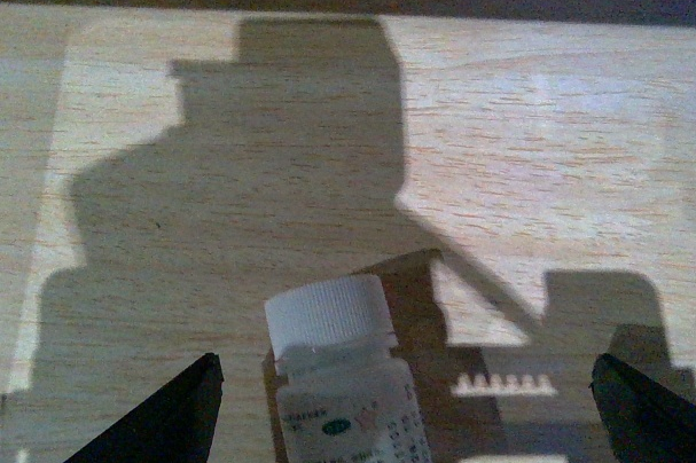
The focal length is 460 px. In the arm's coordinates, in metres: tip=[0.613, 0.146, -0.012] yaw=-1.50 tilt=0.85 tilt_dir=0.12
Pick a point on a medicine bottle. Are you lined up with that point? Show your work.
Medicine bottle: pixel (350, 441)
Where the gripper would land, going straight down: (403, 371)
Gap right in the picture ≈ -0.010 m
Gap up in the picture ≈ -0.014 m
Picture right, in the arm's axes = (cos(yaw), sin(yaw)) = (cos(-1.50), sin(-1.50)) = (0.071, -0.997)
Picture up, in the arm's axes = (-sin(yaw), cos(yaw)) = (0.997, 0.071)
Move = gap right × picture right + gap up × picture up = -0.010 × (0.071, -0.997) + (-0.014) × (0.997, 0.071) = (-0.015, 0.009) m
Target = tip + move = (0.613, 0.146) + (-0.015, 0.009) = (0.598, 0.155) m
Distance to move = √((-0.015)² + 0.009²) = 0.017 m
Lined up (within 0.02 m)? 0.017 < 0.02, so yes
